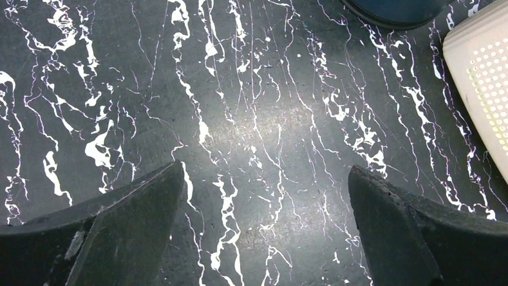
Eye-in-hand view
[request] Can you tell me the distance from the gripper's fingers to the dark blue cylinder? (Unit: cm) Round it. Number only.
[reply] 34
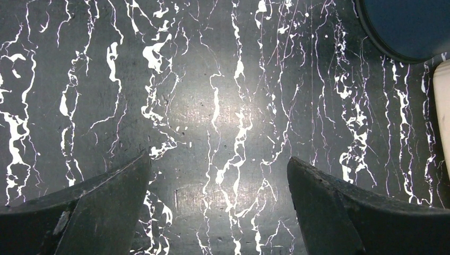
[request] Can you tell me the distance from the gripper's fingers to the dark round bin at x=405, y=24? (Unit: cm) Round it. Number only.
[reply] 40
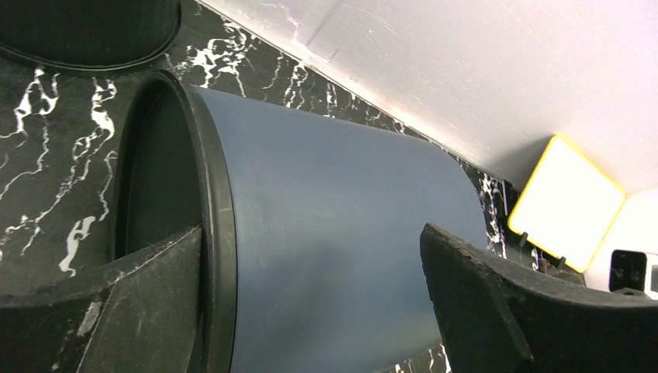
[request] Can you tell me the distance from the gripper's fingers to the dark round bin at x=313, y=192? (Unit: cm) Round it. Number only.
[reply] 2
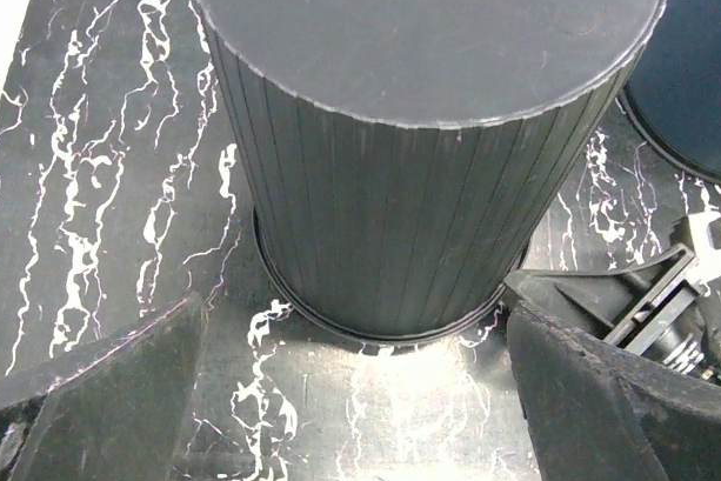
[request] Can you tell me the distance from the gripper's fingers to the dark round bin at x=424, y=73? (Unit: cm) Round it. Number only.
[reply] 8
